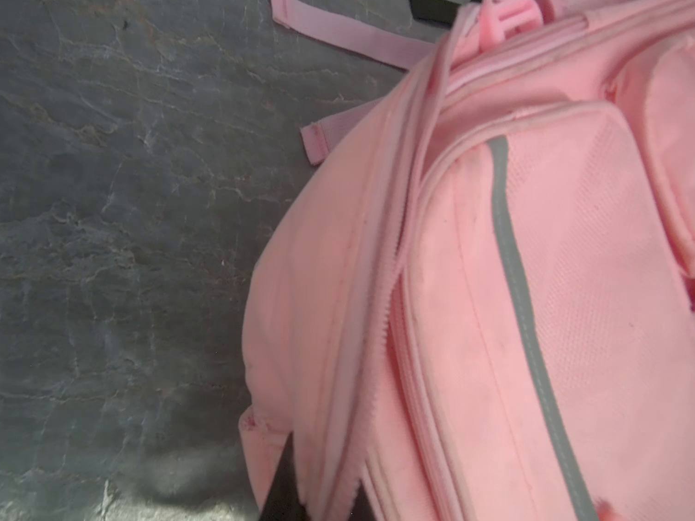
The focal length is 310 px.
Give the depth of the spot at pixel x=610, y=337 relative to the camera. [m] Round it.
0.11 meters.

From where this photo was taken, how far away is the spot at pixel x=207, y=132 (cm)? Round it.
19 centimeters.

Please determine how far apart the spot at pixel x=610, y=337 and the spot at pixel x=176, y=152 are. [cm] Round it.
22 centimeters.

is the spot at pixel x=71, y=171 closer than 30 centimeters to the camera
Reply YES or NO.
YES.

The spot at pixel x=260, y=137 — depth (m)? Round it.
0.21 meters.

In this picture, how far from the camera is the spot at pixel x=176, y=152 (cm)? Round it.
18 centimeters.

